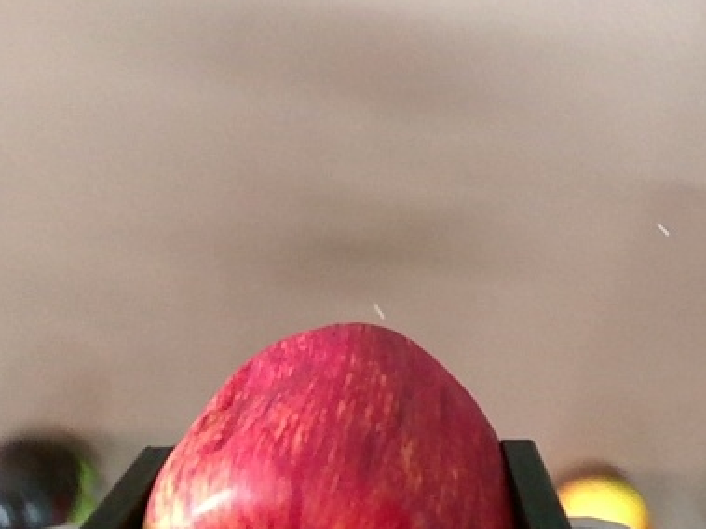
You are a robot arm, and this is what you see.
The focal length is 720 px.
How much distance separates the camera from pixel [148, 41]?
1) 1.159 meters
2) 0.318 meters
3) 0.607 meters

2

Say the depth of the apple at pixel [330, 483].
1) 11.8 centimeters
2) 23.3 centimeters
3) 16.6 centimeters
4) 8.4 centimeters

1

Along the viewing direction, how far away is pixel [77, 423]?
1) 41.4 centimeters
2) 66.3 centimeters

1

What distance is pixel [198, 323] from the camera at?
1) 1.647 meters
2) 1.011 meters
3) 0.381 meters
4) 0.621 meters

3

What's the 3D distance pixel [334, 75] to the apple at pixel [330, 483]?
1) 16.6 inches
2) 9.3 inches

2

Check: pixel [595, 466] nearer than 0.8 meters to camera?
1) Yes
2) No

1

